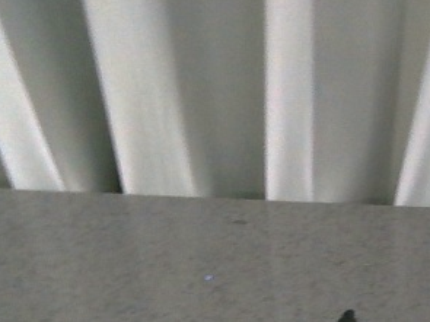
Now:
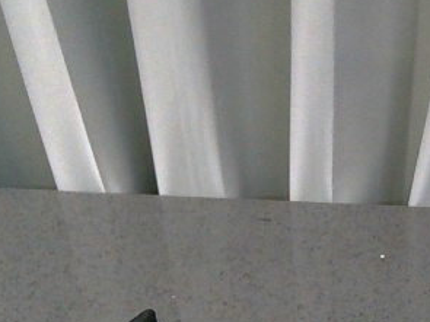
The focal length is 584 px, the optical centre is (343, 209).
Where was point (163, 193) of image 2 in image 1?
[128, 191]
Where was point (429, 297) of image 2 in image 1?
[416, 313]
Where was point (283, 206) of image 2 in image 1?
[259, 206]
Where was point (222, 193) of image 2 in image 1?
[192, 191]
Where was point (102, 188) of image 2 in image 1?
[60, 186]
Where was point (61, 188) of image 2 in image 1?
[15, 186]
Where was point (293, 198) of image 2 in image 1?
[270, 197]
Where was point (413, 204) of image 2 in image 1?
[399, 204]
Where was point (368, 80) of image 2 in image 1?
[350, 72]
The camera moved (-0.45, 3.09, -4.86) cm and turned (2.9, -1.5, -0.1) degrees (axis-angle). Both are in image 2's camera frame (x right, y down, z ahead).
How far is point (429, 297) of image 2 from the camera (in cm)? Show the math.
Same point in image 1: (416, 313)
Lens distortion: small
With the camera's turn undone = (416, 313) rotated by (-2.9, 1.5, 0.1) degrees = (432, 344)
Disparity in y = 344 - 297 = 47 px
Pixels from centre = 344 - 209 = 135 px
Depth = (focal length · move down - pixels from centre · move ahead) / disparity = (584 · 3.09 - 135 · (-4.86)) / 47 = (1804.56 - (-656.1)) / 47 = 2460.66 / 47 = 52.4 cm
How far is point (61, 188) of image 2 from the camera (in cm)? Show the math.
Same point in image 1: (15, 186)
Lens distortion: small
With the camera's turn undone = (15, 186) rotated by (-2.9, 1.5, 0.1) degrees = (35, 215)
Disparity in y = 215 - 188 = 27 px
Pixels from centre = 215 - 209 = 6 px
Depth = (focal length · move down - pixels from centre · move ahead) / disparity = (584 · 3.09 - 6 · (-4.86)) / 27 = (1804.56 - (-29.16)) / 27 = 1833.72 / 27 = 67.9 cm
